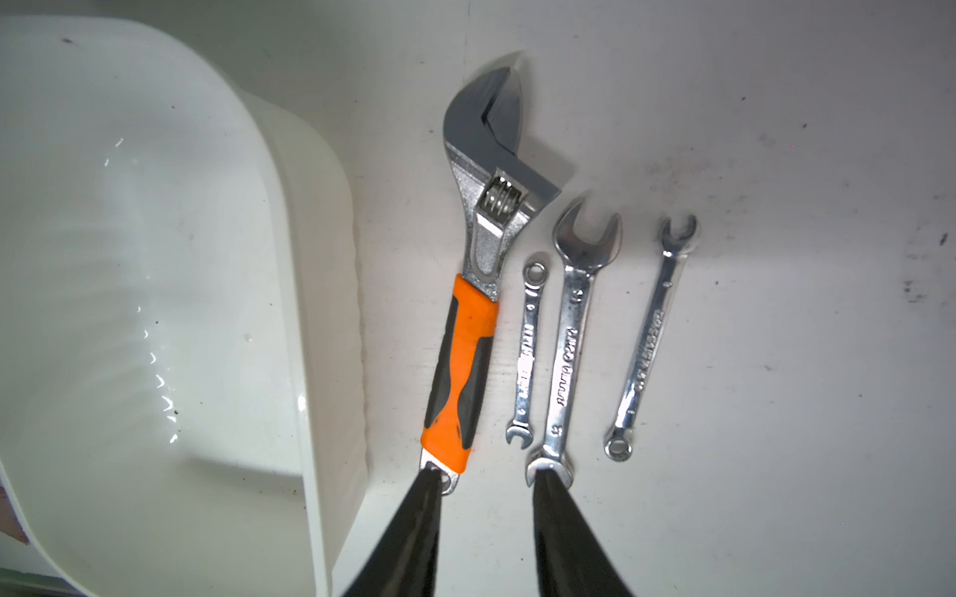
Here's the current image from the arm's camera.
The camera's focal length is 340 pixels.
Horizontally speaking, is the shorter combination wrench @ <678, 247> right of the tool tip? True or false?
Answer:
true
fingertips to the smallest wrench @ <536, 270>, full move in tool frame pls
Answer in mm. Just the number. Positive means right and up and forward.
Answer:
(26, 27, 85)
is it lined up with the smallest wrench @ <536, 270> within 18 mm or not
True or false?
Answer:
false
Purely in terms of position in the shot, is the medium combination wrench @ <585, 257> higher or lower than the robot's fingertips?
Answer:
higher
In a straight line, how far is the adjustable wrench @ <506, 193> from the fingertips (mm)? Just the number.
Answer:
103
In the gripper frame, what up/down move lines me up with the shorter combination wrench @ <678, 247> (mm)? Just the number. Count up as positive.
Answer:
40
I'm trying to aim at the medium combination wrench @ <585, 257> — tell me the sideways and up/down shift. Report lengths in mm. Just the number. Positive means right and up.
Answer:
(47, 35)
